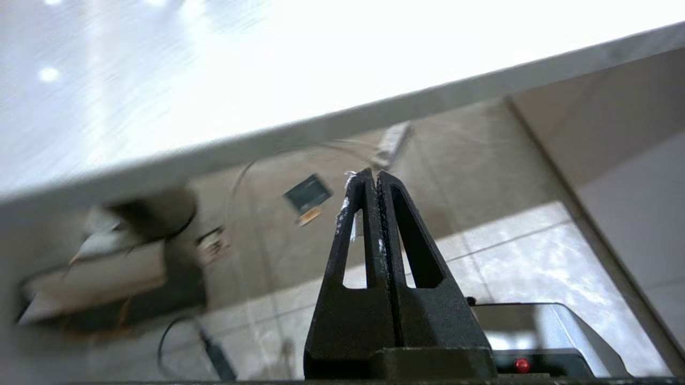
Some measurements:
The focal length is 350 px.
Query: What distance is the point at <621, 208> from the camera at? Measure in millimeters. Just the number.
Result: 885
Query: What distance is the point at <412, 48> from the camera at? Measure in millimeters. Just the number.
Result: 270
Query: What distance is the point at <305, 130> from the camera at? Measure in millimeters. Just the number.
Result: 260
Query: What distance is the point at <274, 53> from the camera at? Measure in millimeters. Just the number.
Result: 266
Query: What distance is the point at <261, 43> from the camera at? Measure in millimeters. Just the number.
Result: 270
Query: What distance is the point at <360, 104> from the camera at? Measure in millimeters. Just the number.
Result: 252
Query: Tell me the distance from the camera to the point at <509, 229>. Measure in millimeters. Just the number.
Result: 1094
